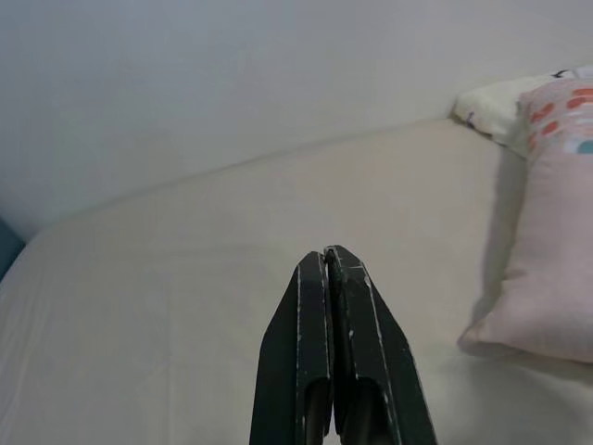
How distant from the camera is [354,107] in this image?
2.786ft

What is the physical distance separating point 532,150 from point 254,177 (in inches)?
20.63

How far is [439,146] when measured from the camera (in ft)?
2.65

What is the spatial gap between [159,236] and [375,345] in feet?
2.47

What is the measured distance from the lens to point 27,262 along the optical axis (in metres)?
0.81

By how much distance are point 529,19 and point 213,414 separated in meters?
0.96

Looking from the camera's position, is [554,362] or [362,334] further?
[554,362]

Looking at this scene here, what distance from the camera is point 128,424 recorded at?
463 mm

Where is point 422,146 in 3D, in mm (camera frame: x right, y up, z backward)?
(267, 160, -815)

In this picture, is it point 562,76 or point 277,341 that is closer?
point 277,341

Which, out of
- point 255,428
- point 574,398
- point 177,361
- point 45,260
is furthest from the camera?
point 45,260

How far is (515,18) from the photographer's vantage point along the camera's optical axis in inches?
31.56

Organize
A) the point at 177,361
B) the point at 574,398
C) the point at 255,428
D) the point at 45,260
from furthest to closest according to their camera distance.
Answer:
the point at 45,260 → the point at 177,361 → the point at 574,398 → the point at 255,428

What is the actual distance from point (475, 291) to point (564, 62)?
0.72 metres

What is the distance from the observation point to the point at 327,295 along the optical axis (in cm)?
8.5

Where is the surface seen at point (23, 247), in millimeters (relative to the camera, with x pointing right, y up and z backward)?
(-614, -59, -848)

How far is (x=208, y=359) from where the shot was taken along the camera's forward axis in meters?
0.51

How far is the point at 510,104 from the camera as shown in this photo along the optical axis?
2.623ft

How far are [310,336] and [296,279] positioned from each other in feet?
0.06

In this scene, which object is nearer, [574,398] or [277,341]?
[277,341]

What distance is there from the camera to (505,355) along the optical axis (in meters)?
0.41

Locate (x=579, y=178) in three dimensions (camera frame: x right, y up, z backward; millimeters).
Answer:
(328, 50, -442)
